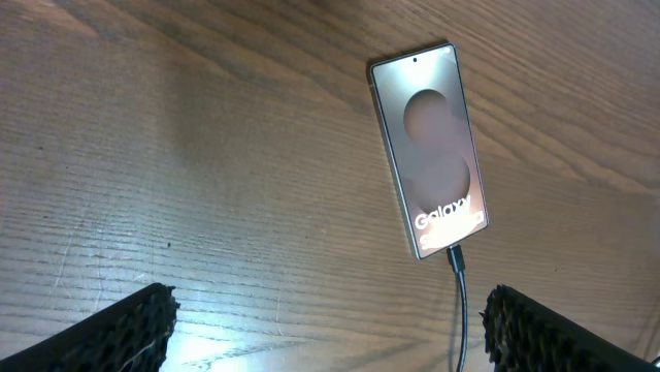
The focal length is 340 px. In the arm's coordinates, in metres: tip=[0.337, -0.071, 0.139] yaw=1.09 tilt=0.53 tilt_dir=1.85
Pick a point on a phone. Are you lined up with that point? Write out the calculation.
Phone: at (416, 79)
Spot straight below the gripper: (247, 214)
Error right in the image: about 0.124 m
Error up in the image: about 0.100 m
Image right, in the arm's axes = (cos(yaw), sin(yaw)) = (cos(1.09), sin(1.09)) = (0.462, 0.887)
Image up, in the arm's axes = (-sin(yaw), cos(yaw)) = (-0.887, 0.462)
Move = error right * image right + error up * image up = 0.124 * (0.462, 0.887) + 0.100 * (-0.887, 0.462) = (-0.031, 0.156) m
Target = tip + move = (0.337, -0.071) + (-0.031, 0.156) = (0.306, 0.085) m
Length of the move = sqrt((-0.031)^2 + 0.156^2) = 0.159 m
Lined up (within 0.02 m)? 0.159 >= 0.02, so no
